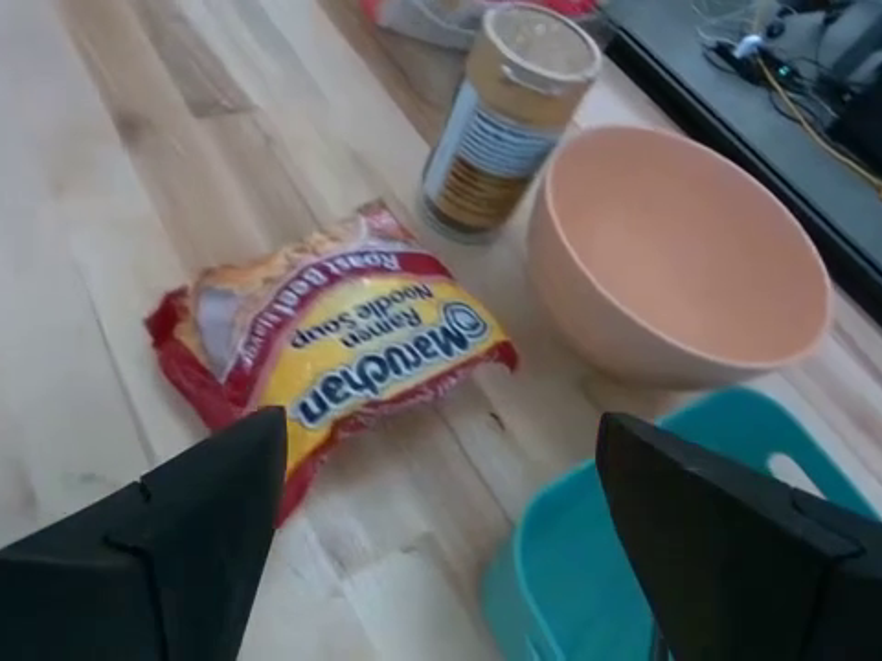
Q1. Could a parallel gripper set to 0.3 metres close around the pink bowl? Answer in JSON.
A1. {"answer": true}

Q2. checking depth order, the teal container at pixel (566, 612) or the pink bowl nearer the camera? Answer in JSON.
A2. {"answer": "teal container"}

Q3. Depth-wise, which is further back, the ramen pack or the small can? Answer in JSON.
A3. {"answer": "small can"}

